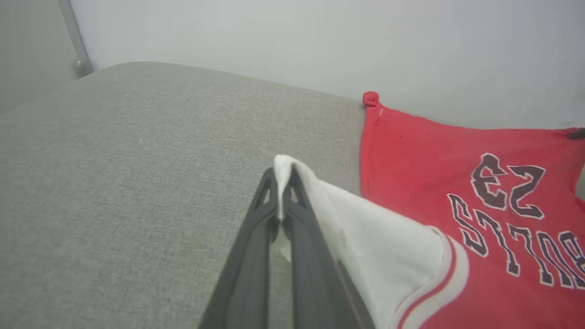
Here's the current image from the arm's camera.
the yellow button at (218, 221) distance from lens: Can't see any yellow button.
the spot at (121, 14) range from camera: 539 millimetres.
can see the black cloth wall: N.
the spot at (45, 150) distance from the spot at (271, 106): 252 millimetres.
